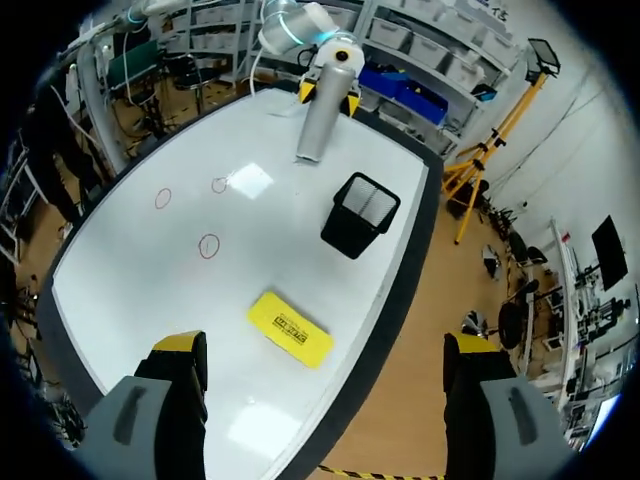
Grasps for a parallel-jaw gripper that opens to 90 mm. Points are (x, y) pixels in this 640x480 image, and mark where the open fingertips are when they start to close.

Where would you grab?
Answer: [[272, 351], [304, 311]]

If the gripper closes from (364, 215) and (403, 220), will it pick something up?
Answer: Yes

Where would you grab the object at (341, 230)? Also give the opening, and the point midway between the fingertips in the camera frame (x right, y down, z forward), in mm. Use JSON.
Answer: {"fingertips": [[326, 205], [379, 244]], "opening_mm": 90, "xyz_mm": [38, -27, 285]}

